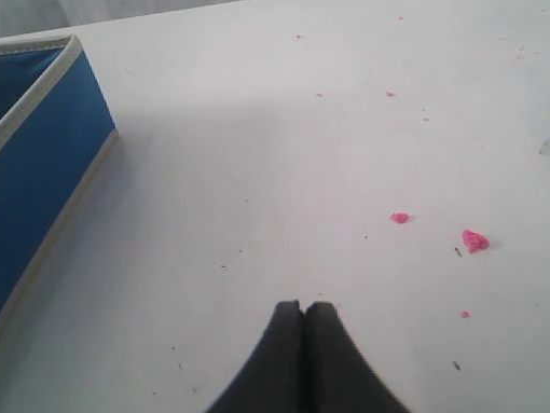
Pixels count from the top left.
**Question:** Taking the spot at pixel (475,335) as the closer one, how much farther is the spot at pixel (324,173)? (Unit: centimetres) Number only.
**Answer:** 11.7

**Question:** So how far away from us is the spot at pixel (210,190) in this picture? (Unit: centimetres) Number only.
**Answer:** 38.8

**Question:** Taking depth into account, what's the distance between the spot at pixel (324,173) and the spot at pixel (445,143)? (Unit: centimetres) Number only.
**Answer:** 9.4

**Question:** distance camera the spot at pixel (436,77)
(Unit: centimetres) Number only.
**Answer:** 46.6

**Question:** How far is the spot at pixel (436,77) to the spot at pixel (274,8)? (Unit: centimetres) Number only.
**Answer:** 26.1

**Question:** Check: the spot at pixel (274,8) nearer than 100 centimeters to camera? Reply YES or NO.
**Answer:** YES.

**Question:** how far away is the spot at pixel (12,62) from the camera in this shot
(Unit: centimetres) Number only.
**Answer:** 42.7

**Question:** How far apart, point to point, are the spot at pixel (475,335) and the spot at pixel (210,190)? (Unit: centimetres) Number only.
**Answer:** 20.6

